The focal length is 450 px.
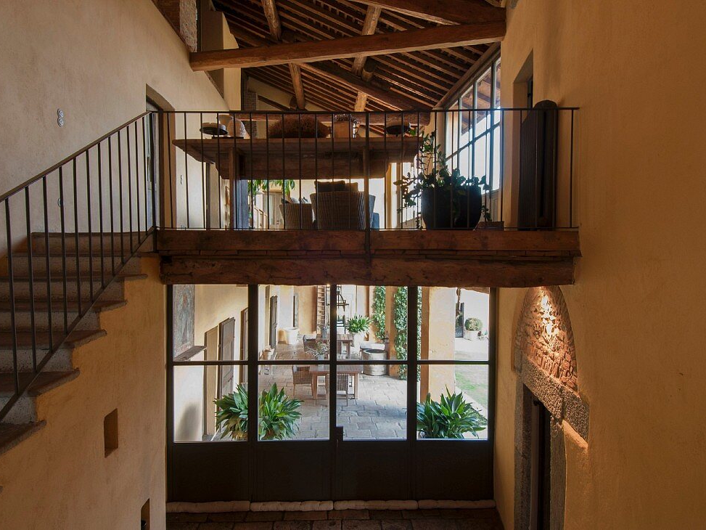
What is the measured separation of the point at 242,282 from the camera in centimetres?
333

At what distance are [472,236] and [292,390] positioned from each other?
3236mm

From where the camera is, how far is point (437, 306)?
6.86 meters

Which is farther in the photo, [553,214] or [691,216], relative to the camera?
[553,214]

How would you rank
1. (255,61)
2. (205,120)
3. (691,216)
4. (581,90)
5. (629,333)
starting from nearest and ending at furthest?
(691,216), (629,333), (581,90), (255,61), (205,120)

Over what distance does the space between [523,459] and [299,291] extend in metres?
10.1

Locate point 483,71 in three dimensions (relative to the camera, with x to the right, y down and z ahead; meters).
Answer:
(1.66, -2.46, 5.75)

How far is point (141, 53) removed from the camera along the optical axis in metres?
5.08

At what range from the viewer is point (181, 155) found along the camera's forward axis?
6.59m

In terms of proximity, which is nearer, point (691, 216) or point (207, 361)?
point (691, 216)

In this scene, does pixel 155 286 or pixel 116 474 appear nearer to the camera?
pixel 116 474

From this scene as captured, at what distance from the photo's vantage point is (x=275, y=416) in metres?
5.18

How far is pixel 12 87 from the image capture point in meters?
3.04

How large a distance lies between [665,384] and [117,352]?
2.87 metres

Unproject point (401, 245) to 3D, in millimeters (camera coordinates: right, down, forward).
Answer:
(339, -140, 3150)

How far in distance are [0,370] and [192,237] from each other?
52.9 inches

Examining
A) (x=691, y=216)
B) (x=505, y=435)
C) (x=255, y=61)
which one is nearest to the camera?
(x=691, y=216)

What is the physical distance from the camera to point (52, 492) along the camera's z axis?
2013mm

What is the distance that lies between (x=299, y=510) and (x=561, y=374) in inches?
132

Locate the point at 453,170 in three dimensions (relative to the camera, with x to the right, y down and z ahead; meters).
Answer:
(0.76, -0.72, 3.42)

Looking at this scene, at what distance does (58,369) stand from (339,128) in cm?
325

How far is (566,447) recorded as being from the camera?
10.0 ft

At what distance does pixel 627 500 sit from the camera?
7.49 ft
